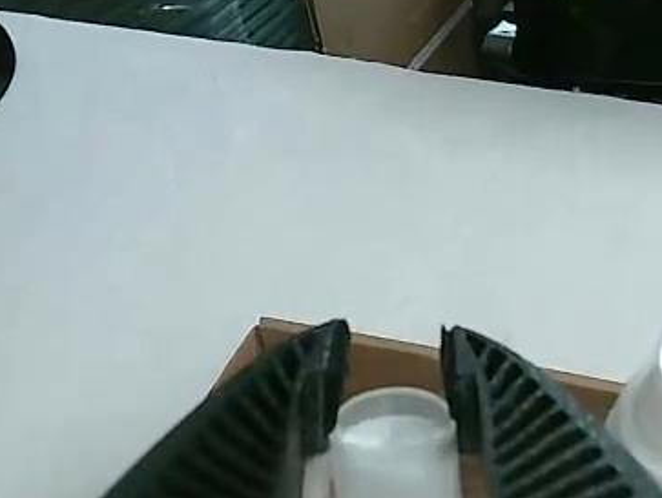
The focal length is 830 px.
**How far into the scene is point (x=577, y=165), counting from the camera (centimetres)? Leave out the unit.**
43.7

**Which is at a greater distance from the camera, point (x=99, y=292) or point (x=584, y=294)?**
point (x=99, y=292)

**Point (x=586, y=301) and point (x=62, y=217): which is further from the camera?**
point (x=62, y=217)

